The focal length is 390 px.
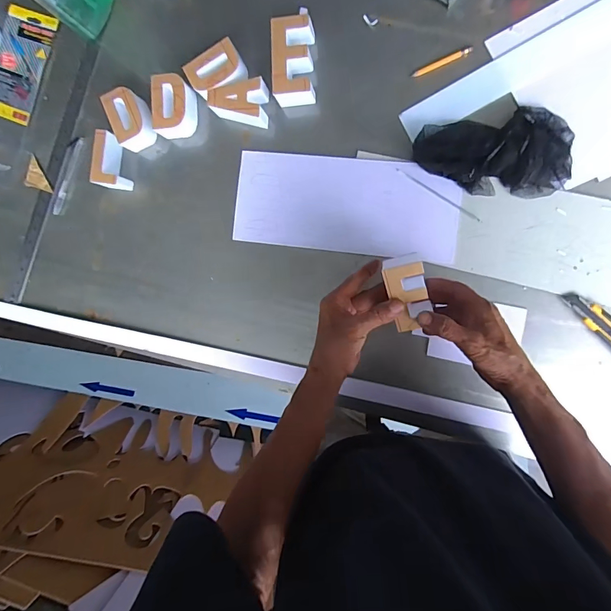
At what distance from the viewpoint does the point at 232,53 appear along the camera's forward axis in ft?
1.829

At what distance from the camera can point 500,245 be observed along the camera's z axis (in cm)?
53.8

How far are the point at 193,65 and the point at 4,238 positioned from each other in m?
0.452

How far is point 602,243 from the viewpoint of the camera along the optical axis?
510mm

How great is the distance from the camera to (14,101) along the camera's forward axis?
0.676m

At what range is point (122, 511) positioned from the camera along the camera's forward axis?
1140 mm

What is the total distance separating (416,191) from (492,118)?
0.144 m

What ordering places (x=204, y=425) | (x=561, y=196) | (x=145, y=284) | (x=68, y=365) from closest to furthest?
(x=561, y=196), (x=145, y=284), (x=204, y=425), (x=68, y=365)

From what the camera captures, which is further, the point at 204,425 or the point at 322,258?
the point at 204,425

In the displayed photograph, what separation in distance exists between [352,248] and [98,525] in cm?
105.4

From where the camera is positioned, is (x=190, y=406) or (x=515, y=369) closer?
(x=515, y=369)

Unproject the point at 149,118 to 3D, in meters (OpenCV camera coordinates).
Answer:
(-0.243, -0.293, 0.598)

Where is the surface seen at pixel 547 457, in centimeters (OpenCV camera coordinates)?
(25.0, 15.5, 39.8)

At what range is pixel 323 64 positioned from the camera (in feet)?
1.918

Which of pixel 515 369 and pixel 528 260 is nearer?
pixel 515 369

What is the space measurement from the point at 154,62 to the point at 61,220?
1.085ft

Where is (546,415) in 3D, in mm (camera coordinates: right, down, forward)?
(246, 110, 391)

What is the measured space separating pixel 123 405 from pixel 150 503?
0.398 meters

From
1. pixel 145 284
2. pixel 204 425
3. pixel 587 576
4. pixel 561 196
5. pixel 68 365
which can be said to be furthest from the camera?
pixel 68 365

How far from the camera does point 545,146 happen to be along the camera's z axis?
0.490 metres

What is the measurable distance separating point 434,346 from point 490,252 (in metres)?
0.158

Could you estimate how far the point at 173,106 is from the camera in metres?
0.581

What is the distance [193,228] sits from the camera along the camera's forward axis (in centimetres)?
62.6
